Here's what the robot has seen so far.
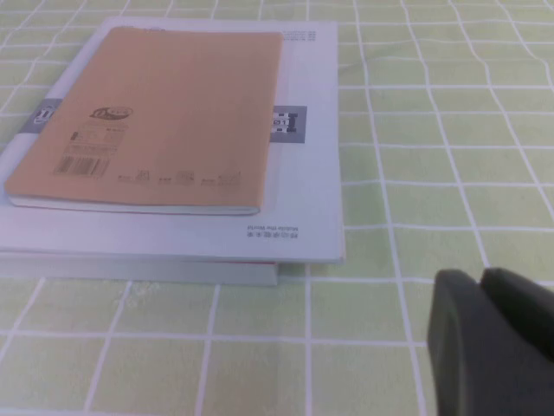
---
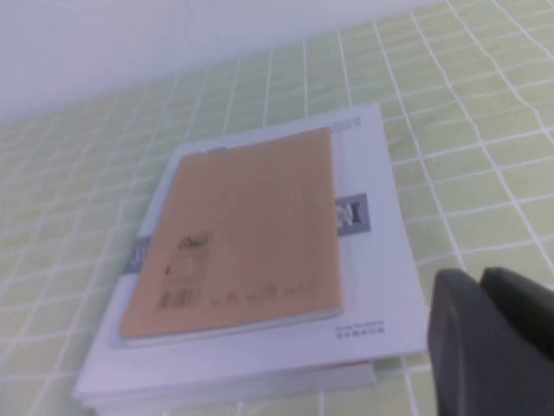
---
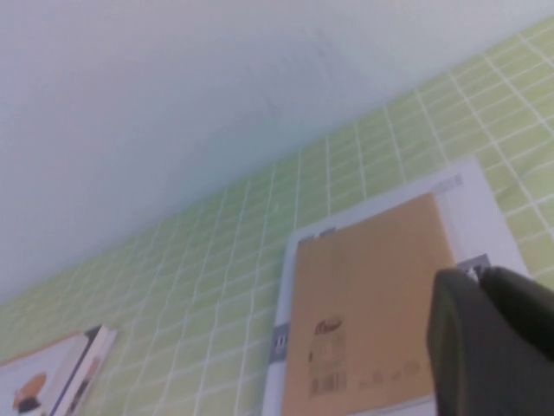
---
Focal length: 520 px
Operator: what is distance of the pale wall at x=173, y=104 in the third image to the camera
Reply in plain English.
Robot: That's 0.754 meters.
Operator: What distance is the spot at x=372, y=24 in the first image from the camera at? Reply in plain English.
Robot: Around 0.484 meters.
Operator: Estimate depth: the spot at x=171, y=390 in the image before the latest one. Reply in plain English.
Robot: It's roughly 0.293 meters from the lens.
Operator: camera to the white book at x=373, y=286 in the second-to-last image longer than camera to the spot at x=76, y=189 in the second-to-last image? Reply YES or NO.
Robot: NO
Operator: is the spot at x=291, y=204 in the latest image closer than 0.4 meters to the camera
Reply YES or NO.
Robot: NO
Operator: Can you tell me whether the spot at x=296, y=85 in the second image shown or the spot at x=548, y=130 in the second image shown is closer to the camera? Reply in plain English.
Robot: The spot at x=548, y=130 in the second image shown is in front.
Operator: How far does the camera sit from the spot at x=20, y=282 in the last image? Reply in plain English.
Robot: Looks like 1.013 meters.
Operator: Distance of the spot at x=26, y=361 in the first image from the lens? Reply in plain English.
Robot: Depth: 0.241 meters.
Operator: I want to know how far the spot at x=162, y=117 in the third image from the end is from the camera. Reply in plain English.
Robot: The camera is 0.329 meters from the spot at x=162, y=117 in the third image from the end.
